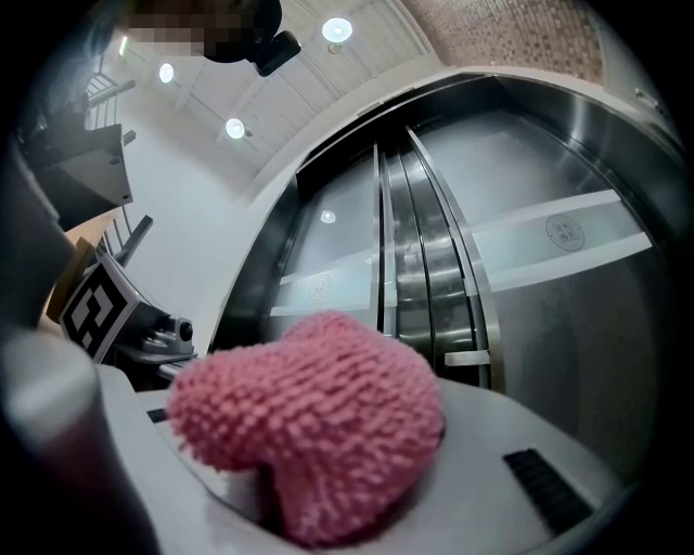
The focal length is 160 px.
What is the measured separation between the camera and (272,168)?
3.666 meters

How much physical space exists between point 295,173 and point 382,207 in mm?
1201

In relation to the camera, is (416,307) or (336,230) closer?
(416,307)

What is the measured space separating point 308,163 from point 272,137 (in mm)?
3697

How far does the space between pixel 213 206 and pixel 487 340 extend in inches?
192.38

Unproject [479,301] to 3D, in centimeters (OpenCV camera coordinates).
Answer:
(25.5, 4.8, 26.3)

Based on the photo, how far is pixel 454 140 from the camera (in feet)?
2.066

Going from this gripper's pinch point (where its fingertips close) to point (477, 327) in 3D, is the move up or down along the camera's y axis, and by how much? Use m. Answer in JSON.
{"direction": "down", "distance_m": 0.059}

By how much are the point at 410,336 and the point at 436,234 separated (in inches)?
12.36

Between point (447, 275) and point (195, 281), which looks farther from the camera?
point (195, 281)

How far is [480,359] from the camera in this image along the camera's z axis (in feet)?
0.701

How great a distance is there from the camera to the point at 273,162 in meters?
3.563

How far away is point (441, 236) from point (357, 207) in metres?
0.507

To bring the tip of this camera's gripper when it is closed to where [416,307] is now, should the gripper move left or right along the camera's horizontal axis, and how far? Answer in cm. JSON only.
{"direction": "right", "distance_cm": 18.7}

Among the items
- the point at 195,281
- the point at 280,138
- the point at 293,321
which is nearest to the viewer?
the point at 293,321

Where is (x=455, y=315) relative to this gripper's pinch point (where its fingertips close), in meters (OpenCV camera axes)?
(0.258, 0.038, 0.227)

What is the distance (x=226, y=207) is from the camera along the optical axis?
338.9 cm

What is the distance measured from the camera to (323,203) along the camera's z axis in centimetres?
110.6

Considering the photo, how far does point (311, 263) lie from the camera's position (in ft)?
2.709

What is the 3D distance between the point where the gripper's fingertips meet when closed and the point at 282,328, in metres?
0.718

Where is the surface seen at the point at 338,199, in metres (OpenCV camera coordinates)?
(-0.054, -0.494, 0.993)

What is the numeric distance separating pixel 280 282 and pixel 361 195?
27.26 inches

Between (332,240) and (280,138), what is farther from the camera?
(280,138)

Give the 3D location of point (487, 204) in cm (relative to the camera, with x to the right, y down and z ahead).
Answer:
(45.6, -23.6, 41.1)

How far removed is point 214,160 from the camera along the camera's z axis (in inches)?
121.87

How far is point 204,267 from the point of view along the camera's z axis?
2849 millimetres

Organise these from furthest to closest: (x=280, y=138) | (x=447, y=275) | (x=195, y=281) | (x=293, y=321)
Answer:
(x=280, y=138)
(x=195, y=281)
(x=293, y=321)
(x=447, y=275)
